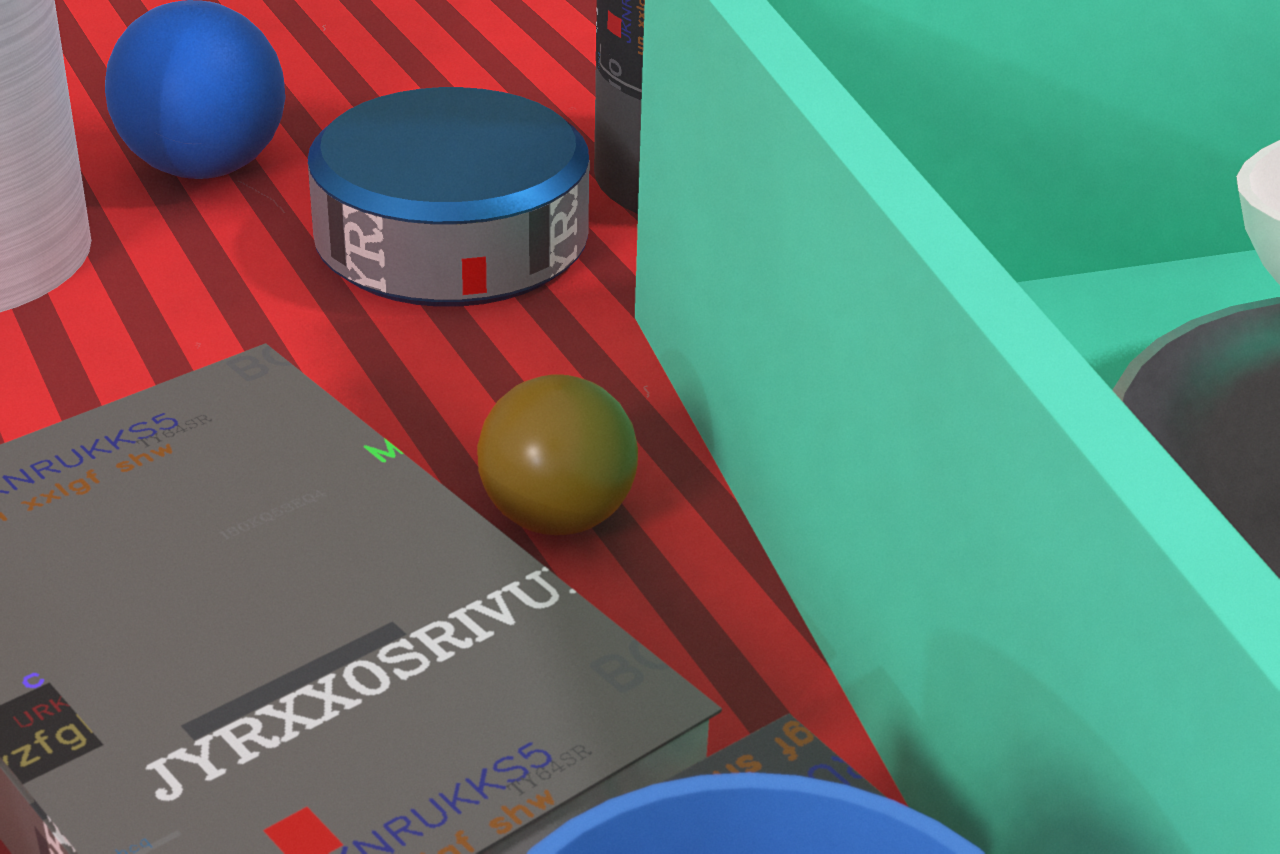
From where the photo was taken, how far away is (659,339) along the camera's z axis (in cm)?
54.9

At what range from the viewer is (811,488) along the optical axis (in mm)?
443

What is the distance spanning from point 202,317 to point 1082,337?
0.26 metres

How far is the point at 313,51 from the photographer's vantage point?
0.72 meters

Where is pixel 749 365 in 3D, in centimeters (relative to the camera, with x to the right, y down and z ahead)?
(2.7, -1.5, 47.3)

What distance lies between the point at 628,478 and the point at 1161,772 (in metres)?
0.19

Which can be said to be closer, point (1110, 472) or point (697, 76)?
point (1110, 472)

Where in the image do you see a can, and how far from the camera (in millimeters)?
(449,196), 556 millimeters

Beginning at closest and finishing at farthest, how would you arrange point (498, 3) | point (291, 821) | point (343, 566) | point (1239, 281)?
point (291, 821), point (343, 566), point (1239, 281), point (498, 3)

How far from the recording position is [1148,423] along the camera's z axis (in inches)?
18.90

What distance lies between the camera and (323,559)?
429 millimetres

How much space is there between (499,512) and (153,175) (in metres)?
0.22

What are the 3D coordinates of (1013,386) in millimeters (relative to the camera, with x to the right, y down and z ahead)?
(65, -7, 334)

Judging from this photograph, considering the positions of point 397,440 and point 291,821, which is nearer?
point 291,821

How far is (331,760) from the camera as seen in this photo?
378mm

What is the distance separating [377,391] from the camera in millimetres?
536

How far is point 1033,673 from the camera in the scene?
0.34 metres

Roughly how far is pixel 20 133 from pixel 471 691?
24.6cm
